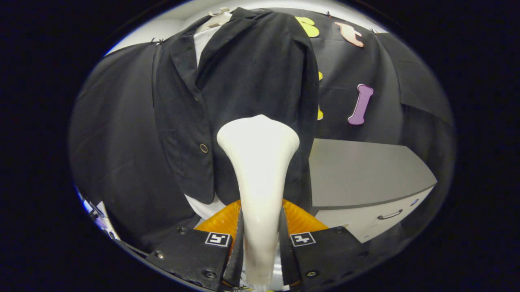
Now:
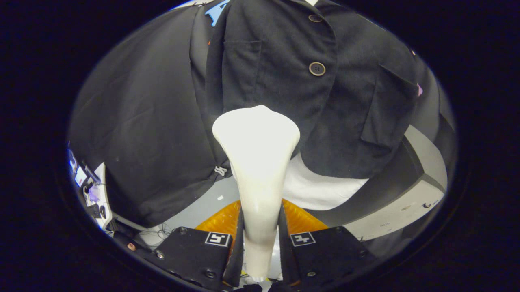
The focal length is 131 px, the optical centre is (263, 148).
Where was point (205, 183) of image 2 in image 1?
[191, 221]
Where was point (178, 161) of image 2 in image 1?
[164, 203]
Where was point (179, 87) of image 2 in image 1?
[153, 142]
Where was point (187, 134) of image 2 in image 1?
[166, 181]
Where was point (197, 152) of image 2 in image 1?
[177, 195]
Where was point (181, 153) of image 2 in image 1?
[164, 196]
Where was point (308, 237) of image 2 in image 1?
on the gripper
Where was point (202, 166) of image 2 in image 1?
[185, 206]
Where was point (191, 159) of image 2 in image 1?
[174, 201]
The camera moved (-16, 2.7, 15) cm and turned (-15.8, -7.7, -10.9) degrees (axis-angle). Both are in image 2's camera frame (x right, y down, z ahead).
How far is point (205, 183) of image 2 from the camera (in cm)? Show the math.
Same point in image 1: (191, 221)
Lens distortion: too large to triangulate
Depth ≈ 104.1 cm
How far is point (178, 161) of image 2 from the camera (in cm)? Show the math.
Same point in image 1: (164, 203)
Lens distortion: too large to triangulate
Depth ≈ 75.0 cm
